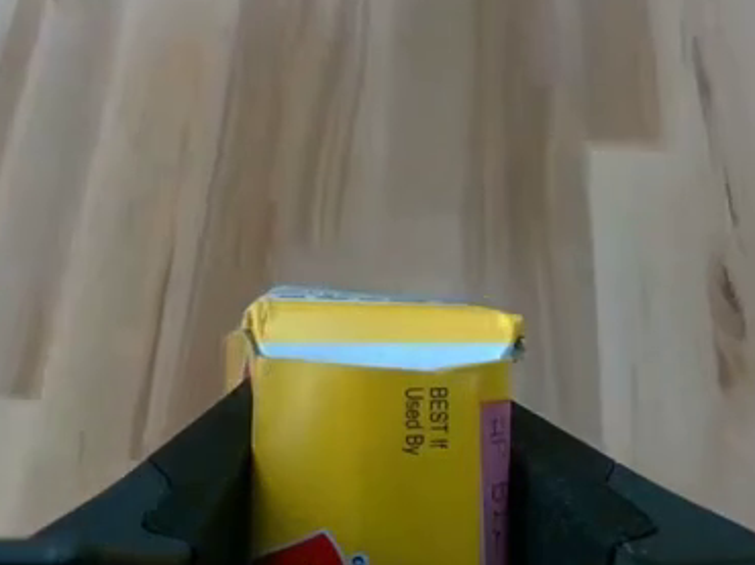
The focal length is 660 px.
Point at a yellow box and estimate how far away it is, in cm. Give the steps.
Position in the image: (378, 370)
Edge pixels: (256, 469), (507, 484)
Apparent size = √((507 - 256)² + (484 - 469)²) = 251 px
Actual size ≈ 2.8 cm
Distance from the camera = focal length × actual size / apparent size = 660 × 2.8 / 251 = 7.4 cm
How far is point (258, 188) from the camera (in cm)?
29.2
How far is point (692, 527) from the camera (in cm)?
6.0
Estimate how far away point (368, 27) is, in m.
0.315
